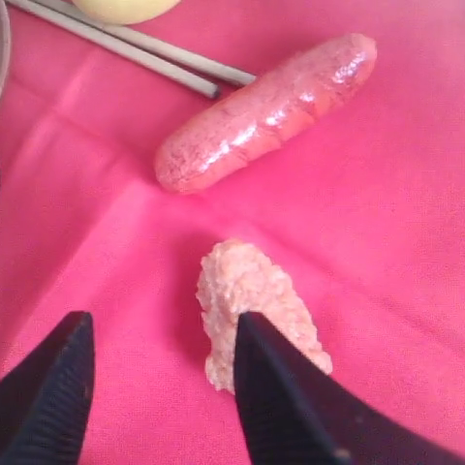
offset from gripper axis to the egg: Left by 0.4 inches, up by 3.2 inches
the egg forward distance from tips along the approach axis: 5.2 inches
